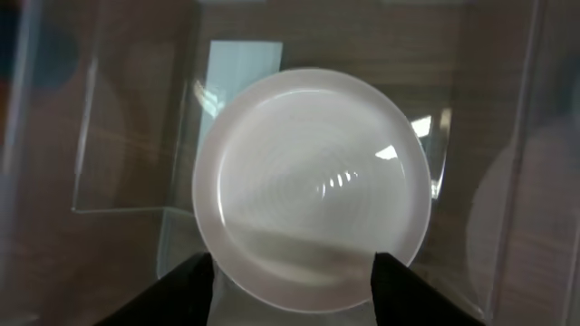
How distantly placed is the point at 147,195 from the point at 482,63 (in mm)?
326

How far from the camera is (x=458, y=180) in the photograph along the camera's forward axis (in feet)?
0.75

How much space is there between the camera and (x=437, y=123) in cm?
23.3

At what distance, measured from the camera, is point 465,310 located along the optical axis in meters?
0.22

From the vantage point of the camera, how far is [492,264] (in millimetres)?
219

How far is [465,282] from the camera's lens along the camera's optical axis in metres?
0.22

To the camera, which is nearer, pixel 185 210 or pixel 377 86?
pixel 377 86

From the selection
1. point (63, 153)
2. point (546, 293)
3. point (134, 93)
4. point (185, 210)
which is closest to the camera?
point (546, 293)

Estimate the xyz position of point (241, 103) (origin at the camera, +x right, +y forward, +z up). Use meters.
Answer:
(-0.037, 0.239, 0.047)

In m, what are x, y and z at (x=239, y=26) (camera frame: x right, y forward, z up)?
(-0.046, 0.282, 0.130)

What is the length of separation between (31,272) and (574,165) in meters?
0.54

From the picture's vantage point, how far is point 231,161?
26.1 cm

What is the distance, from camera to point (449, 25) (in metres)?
0.23

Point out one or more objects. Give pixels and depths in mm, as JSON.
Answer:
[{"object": "label", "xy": [240, 63], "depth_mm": 279}, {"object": "white plate", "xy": [313, 185], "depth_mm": 243}]

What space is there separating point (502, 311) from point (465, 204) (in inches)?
3.25

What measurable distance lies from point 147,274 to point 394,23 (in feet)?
1.10

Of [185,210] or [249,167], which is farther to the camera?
[185,210]

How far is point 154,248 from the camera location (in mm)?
300
